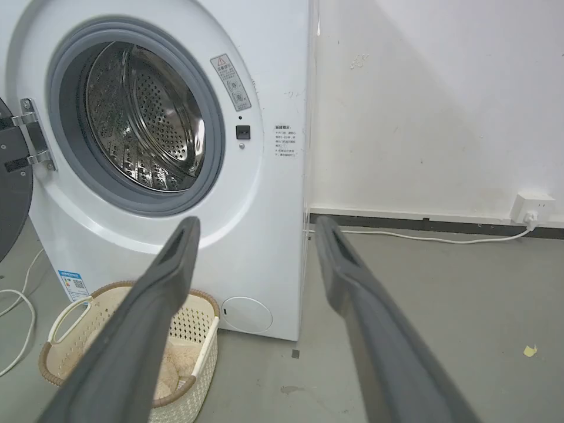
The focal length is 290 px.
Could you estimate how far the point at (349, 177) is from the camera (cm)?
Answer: Approx. 100.6 centimetres.
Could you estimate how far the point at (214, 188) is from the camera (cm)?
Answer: Approx. 50.0 centimetres.
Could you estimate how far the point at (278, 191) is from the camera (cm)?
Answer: Approx. 46.2 centimetres.
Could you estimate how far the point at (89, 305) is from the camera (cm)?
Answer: Approx. 56.7 centimetres.
